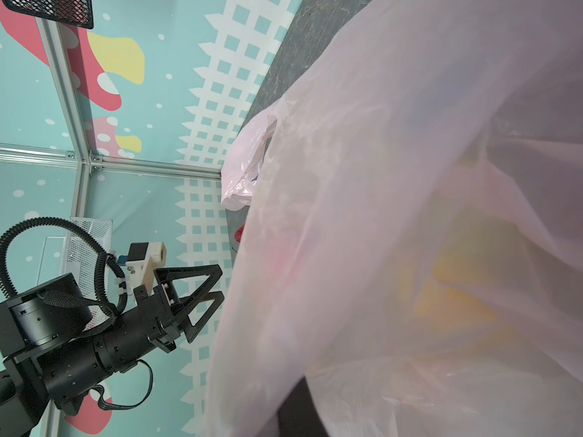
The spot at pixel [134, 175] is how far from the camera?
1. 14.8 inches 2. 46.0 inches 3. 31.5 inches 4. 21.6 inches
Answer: 3. 31.5 inches
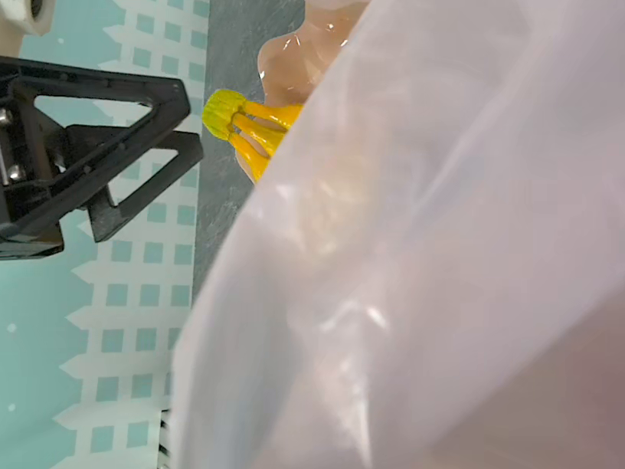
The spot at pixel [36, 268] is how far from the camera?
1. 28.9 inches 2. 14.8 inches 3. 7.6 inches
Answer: 1. 28.9 inches
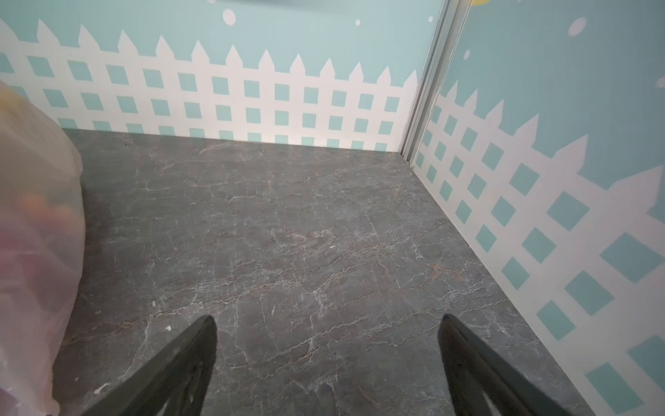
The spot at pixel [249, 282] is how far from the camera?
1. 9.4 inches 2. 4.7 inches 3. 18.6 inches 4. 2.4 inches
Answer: 1. 9.4 inches
